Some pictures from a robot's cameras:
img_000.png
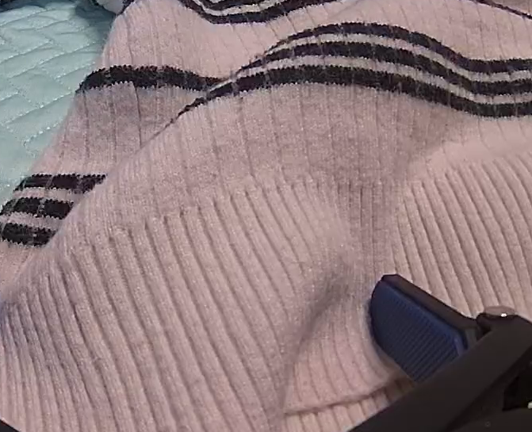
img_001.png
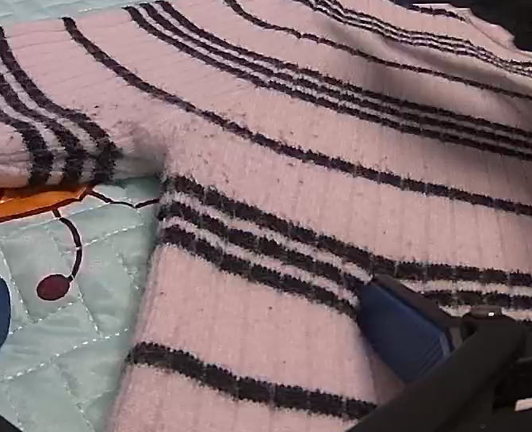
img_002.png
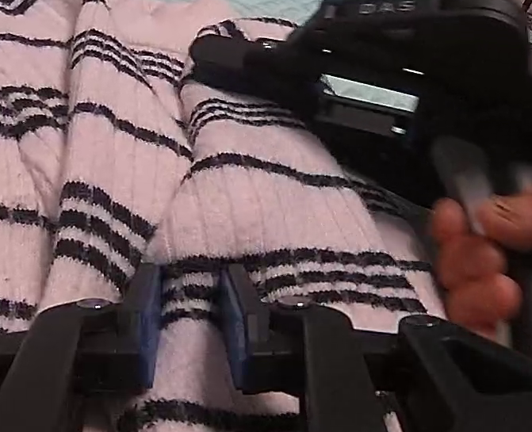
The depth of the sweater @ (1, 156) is 16.6 centimeters.
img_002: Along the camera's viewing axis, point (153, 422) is 12.2 centimeters out.
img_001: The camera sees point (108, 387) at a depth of 12.9 centimeters.
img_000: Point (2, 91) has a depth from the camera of 20.9 centimeters.
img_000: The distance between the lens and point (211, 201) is 13.3 centimeters.
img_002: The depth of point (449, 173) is 21.4 centimeters.
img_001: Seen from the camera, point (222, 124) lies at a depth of 19.3 centimeters.
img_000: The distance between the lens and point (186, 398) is 11.0 centimeters.
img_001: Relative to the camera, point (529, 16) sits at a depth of 24.8 centimeters.
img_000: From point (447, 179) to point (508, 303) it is 3.8 centimeters.
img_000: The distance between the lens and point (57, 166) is 15.3 centimeters.
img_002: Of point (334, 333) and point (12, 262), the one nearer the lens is point (334, 333).
